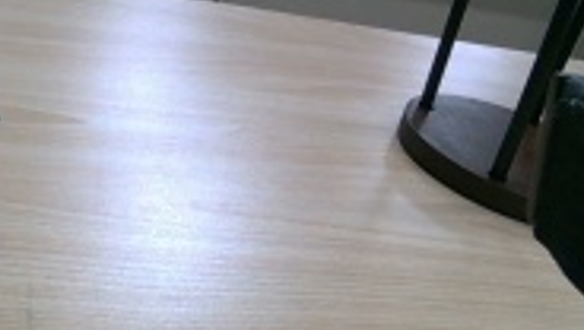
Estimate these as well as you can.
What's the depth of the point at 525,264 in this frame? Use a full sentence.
The picture puts the point at 525,264 at a depth of 10.7 inches.

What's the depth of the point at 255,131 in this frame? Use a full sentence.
The picture puts the point at 255,131 at a depth of 12.0 inches.

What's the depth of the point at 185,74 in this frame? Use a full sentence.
The picture puts the point at 185,74 at a depth of 13.2 inches.

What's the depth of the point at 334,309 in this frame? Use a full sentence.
The picture puts the point at 334,309 at a depth of 8.4 inches.

